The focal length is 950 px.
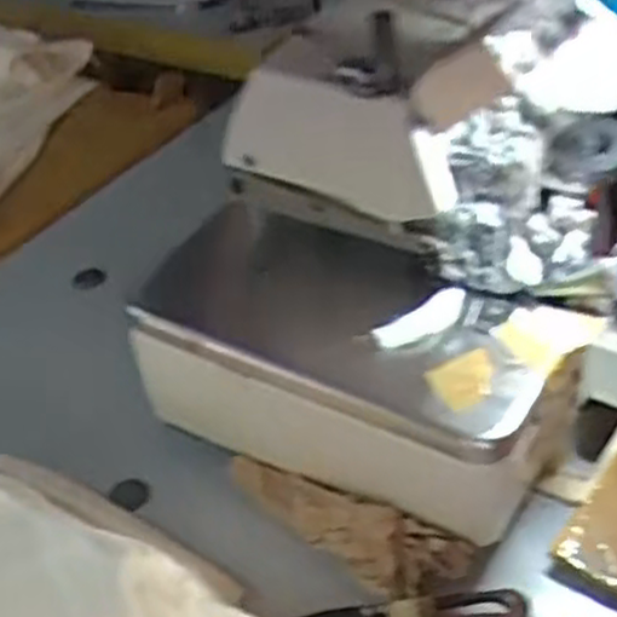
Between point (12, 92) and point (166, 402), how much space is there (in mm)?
484

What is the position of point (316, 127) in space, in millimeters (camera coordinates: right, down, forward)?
(4, -90, 486)

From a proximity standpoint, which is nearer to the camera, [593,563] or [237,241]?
[593,563]

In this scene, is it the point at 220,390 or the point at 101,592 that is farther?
the point at 220,390

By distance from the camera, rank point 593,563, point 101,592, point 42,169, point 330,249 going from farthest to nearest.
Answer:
point 42,169 → point 330,249 → point 593,563 → point 101,592

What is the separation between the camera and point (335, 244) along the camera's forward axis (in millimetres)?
498

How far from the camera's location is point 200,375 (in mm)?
493

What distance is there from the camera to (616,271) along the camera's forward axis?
0.441m

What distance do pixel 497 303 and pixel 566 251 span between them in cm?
5.6

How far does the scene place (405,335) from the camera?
0.452 metres

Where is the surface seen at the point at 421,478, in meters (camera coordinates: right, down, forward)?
(0.057, 0.086, 0.476)

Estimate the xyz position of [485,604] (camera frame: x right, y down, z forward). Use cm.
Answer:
(8.5, 14.2, 44.4)

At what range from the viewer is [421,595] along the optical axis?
0.445 m

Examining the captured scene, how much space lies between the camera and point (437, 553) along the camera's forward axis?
0.442m

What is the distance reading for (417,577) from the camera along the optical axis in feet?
1.464

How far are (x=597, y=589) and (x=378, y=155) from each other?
0.843ft

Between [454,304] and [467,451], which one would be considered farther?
[454,304]

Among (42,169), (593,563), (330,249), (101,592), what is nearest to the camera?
(101,592)

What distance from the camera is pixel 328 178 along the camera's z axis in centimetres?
54.4

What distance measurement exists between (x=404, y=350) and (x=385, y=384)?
1.9 centimetres

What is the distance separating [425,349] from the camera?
1.484 feet

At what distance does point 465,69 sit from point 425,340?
12.6cm

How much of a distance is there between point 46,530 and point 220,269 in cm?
17.5
